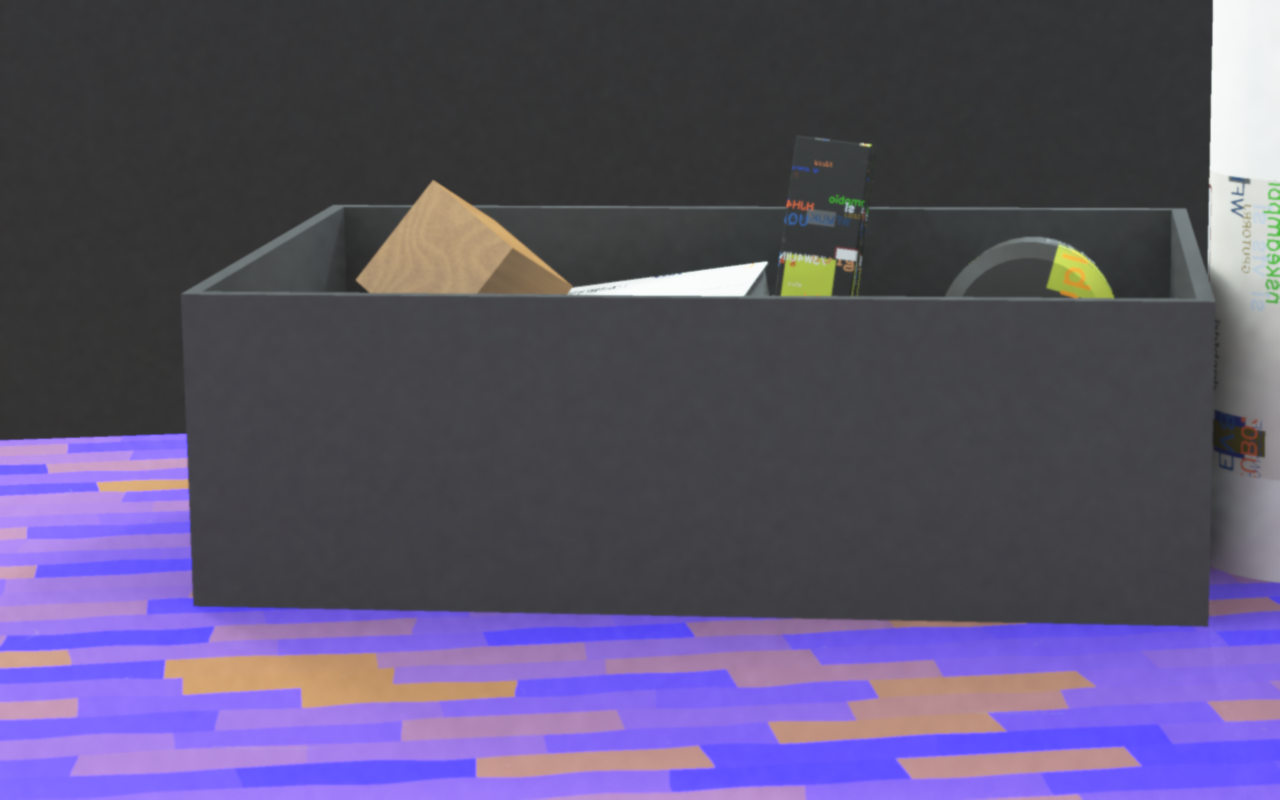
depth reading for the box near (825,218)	131cm.
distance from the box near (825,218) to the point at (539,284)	13cm.
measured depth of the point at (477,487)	120cm.
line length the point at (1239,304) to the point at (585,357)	25cm.
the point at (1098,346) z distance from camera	116cm.
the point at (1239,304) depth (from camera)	123cm.
